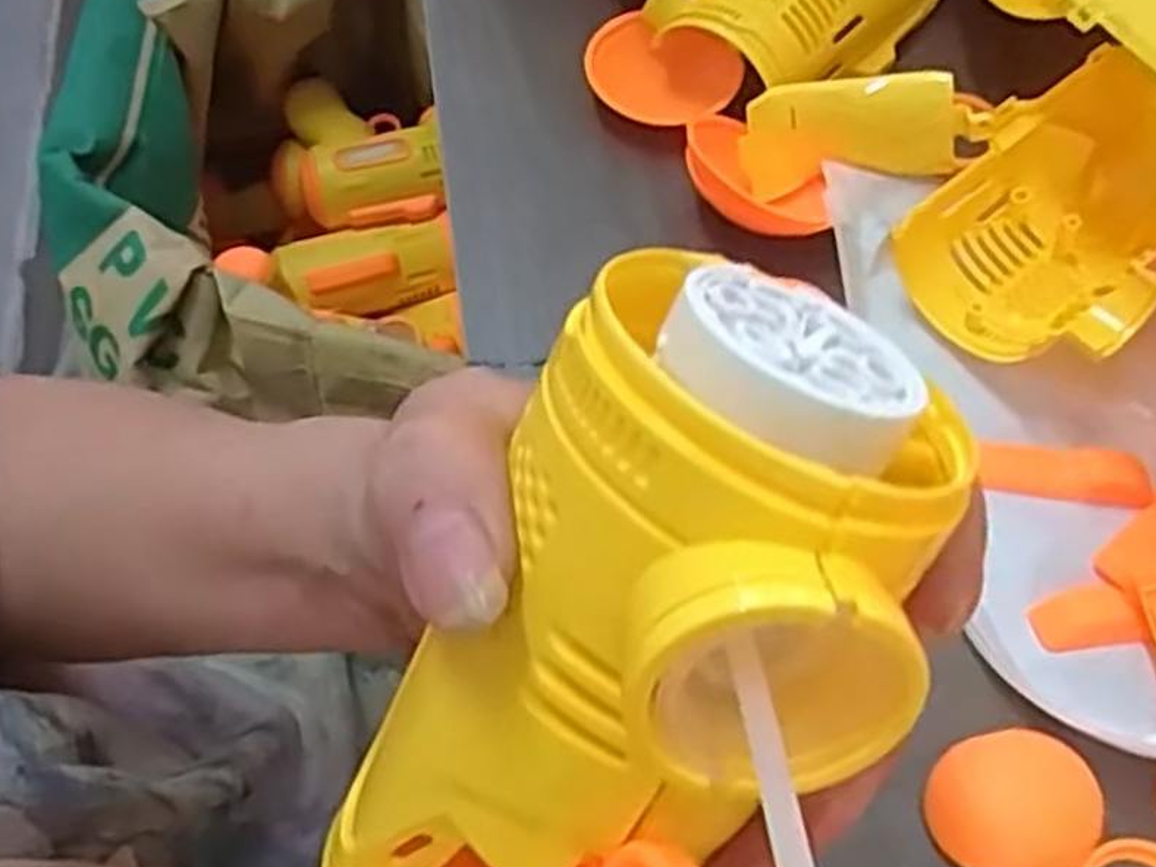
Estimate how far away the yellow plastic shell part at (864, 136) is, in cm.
35.4
